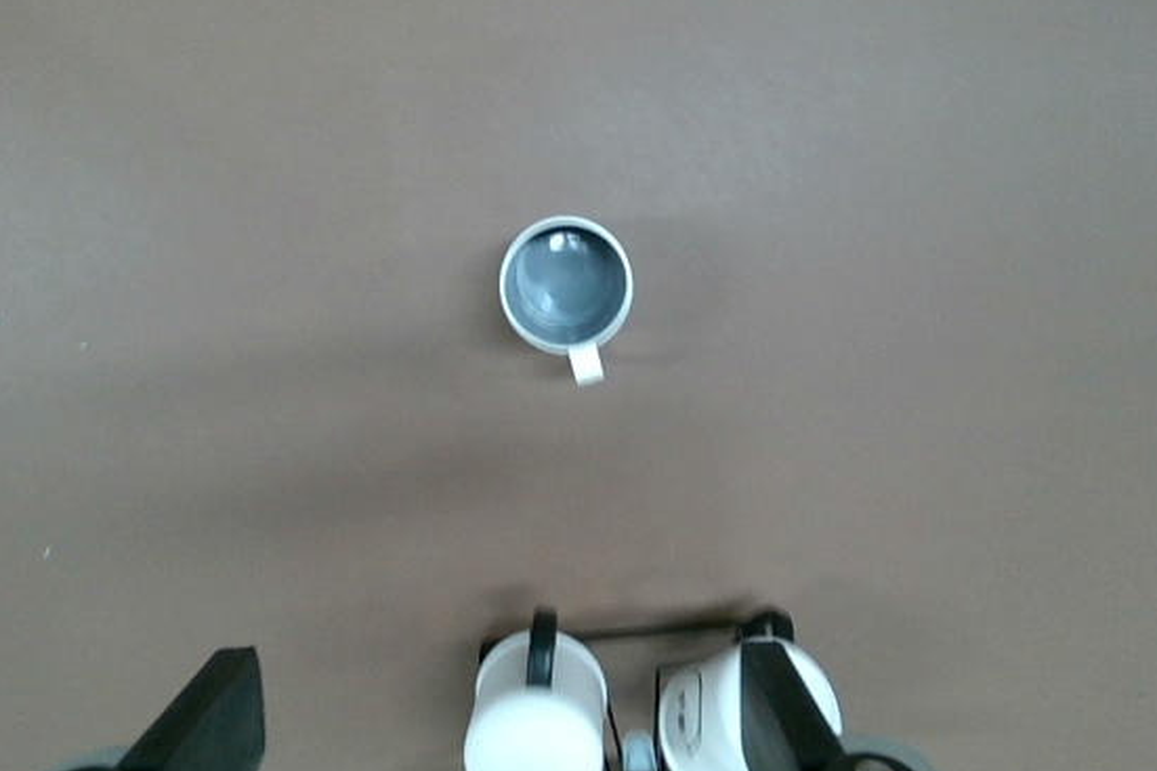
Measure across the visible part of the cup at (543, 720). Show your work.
Actual size ~ 8.0 cm
Edge pixels: (472, 718), (602, 722)
Size in pixels = sqrt((602 - 472)**2 + (722 - 718)**2) = 130 px
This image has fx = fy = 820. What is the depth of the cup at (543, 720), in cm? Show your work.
Depth = focal length * actual size / size in pixels = 820 * 8.0 / 130 = 50.5 cm
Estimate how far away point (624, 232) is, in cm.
58.8
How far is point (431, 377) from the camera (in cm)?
61.0
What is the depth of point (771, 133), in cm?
57.3
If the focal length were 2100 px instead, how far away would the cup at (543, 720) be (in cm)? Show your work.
Depth = focal length * actual size / size in pixels = 2100 * 8.0 / 130 = 129.2 cm
